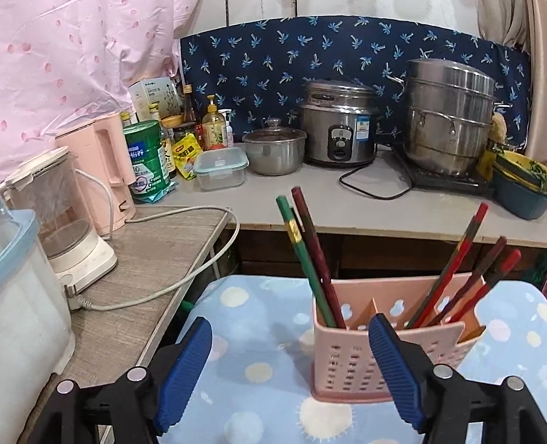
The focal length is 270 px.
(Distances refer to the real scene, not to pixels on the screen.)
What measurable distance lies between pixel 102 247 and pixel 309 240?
0.39m

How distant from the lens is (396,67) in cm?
81.0

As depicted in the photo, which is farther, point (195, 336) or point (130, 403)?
point (195, 336)

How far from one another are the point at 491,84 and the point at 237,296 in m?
0.83

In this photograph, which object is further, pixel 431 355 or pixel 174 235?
pixel 174 235

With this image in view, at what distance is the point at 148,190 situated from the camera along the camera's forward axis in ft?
2.17

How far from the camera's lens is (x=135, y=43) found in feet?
2.19

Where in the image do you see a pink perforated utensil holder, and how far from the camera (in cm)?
[351, 363], 22.0 cm

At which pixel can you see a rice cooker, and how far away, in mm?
(337, 129), 721 mm

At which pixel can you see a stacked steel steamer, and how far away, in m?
(447, 118), 0.549 m

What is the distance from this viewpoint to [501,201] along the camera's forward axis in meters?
0.59

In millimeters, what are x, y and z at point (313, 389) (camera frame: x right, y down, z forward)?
(46, 201, 280)

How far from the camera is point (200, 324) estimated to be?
101 mm

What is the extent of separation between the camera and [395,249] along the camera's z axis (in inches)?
25.20

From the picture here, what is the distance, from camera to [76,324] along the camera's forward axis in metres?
0.30

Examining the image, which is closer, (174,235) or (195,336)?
(195,336)

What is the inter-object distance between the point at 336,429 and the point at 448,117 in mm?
701

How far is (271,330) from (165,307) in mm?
155

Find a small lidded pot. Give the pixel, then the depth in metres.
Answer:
(274, 148), 0.730 metres

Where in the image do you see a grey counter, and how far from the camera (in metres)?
(375,205), 0.595 metres

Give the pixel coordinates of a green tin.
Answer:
(149,157)

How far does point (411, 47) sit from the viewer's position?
29.58 inches

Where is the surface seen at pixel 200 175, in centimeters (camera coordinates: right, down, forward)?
(-18.7, -12.1, 67.5)
